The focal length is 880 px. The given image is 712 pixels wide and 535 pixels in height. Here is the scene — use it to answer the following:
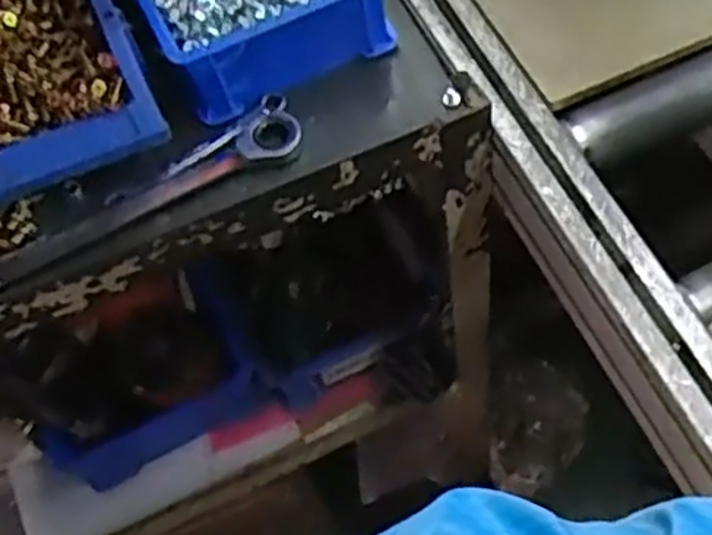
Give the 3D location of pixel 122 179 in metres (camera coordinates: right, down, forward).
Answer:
(-0.146, -0.055, 0.591)

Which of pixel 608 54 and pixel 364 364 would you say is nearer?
pixel 608 54

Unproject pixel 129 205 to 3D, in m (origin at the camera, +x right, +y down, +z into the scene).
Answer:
(-0.137, -0.037, 0.569)

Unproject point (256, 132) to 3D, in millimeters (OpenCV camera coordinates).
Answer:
(-61, -85, 578)

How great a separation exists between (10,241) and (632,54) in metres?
0.42

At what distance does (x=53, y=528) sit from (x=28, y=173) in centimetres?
48.5

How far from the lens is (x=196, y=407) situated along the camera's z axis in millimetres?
886

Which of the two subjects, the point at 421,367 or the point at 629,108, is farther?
the point at 421,367

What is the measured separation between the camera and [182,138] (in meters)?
0.60

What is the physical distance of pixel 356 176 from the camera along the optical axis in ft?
1.88

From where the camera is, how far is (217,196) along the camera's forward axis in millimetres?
572

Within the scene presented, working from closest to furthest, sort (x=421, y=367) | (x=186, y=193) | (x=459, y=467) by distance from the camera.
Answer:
1. (x=186, y=193)
2. (x=421, y=367)
3. (x=459, y=467)

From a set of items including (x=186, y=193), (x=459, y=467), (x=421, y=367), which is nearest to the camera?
(x=186, y=193)

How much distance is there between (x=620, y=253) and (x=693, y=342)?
75 mm

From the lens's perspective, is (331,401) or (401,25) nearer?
(401,25)

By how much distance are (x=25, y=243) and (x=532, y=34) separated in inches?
14.23

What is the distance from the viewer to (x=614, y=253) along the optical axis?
529 millimetres

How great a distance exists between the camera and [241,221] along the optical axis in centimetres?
55.8

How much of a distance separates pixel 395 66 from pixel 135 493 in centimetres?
54.2

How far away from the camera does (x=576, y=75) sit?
59.3 cm

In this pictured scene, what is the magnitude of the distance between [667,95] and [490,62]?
0.12 meters

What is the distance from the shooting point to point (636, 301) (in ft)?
1.63

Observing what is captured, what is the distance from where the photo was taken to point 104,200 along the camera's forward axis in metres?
0.58
